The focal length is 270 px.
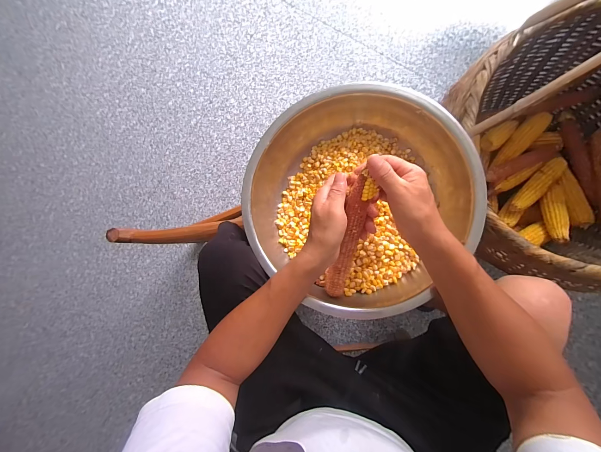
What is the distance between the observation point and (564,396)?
291 mm

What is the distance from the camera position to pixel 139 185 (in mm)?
997

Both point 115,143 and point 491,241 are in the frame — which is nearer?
point 491,241

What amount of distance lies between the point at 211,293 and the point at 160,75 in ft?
3.166

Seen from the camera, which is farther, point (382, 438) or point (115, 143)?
point (115, 143)

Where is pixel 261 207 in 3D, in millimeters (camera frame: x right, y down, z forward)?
(-73, -34, 492)

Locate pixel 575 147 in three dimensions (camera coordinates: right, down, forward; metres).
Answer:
(0.685, -0.195, 0.679)

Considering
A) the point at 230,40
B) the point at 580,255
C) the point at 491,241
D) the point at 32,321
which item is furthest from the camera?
the point at 32,321

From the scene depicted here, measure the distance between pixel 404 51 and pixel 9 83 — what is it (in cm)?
153.2

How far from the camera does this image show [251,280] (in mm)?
405

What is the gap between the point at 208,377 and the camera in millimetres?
344

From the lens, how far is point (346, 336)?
86.1 cm

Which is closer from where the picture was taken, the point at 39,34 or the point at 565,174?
the point at 565,174

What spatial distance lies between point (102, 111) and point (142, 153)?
0.248 meters

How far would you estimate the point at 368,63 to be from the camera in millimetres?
860

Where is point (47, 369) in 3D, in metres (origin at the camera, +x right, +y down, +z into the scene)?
(-0.974, 0.550, 1.008)

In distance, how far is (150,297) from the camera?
0.975 metres

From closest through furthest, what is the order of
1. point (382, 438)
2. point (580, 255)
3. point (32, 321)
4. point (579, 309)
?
point (382, 438), point (580, 255), point (579, 309), point (32, 321)

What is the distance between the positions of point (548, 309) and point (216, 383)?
1.458ft

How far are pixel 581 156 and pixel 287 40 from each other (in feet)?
2.970

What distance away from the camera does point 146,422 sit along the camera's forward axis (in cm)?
28.6

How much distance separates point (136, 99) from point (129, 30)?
0.266 meters

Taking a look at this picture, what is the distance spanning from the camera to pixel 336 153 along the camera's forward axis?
506 millimetres
